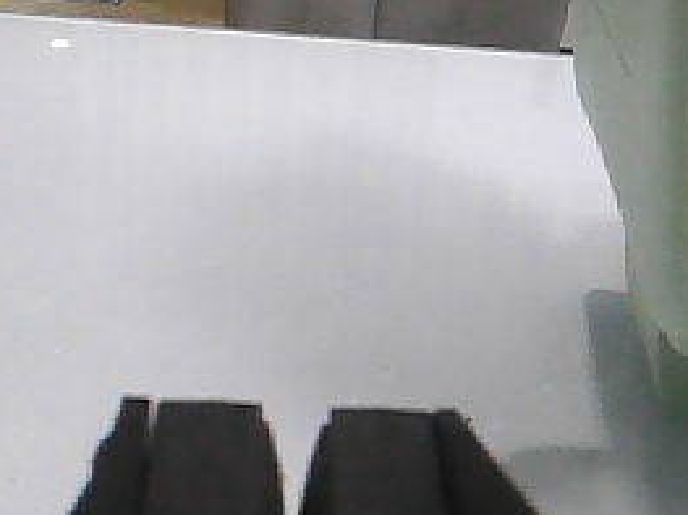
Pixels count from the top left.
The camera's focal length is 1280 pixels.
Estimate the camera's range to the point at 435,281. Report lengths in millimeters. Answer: It's about 573 millimeters away.
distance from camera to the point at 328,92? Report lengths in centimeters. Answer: Close to 79.6 centimeters.
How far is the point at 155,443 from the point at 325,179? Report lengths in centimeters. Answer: Roughly 56.6 centimeters.
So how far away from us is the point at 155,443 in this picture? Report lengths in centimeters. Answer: Depth: 10.4 centimeters.
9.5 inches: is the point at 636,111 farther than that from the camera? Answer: Yes.
